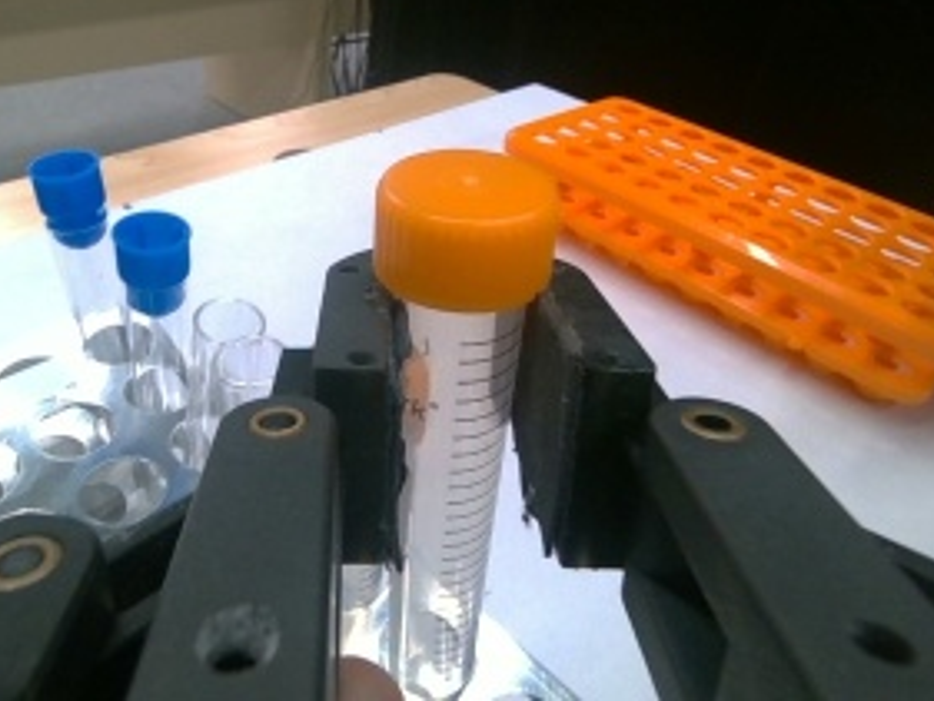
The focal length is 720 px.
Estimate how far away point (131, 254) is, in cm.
14.8
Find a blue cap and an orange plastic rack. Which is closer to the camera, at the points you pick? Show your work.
Blue cap: at (147, 234), depth ≈ 15.3 cm
Orange plastic rack: at (822, 264), depth ≈ 33.1 cm
Compare the depths: 15.3 < 33.1
Closer to the camera: blue cap
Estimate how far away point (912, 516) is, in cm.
27.1
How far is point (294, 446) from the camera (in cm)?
7.1
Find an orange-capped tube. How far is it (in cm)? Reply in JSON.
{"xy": [467, 200], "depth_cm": 9.2}
